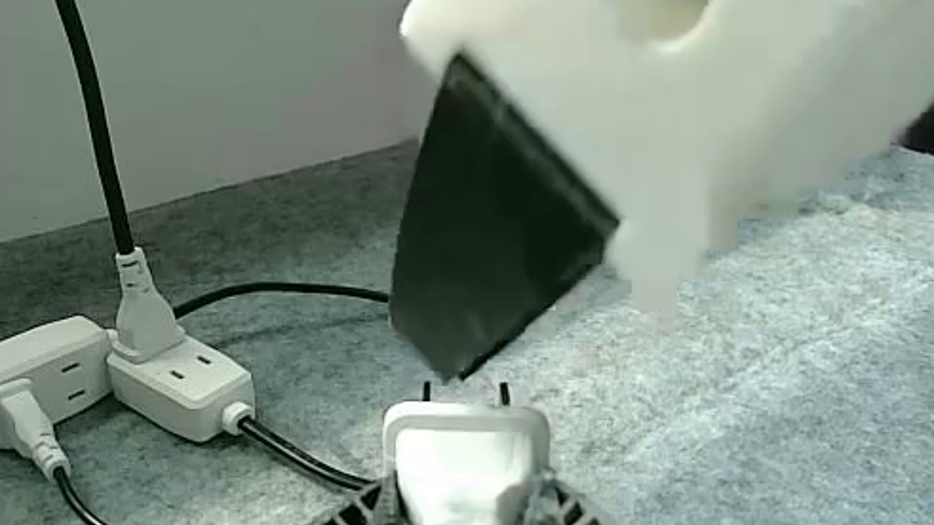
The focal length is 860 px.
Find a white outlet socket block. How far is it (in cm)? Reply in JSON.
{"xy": [183, 388], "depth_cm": 28.9}
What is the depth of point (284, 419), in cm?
30.8
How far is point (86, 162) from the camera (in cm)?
42.7
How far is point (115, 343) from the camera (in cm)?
30.4
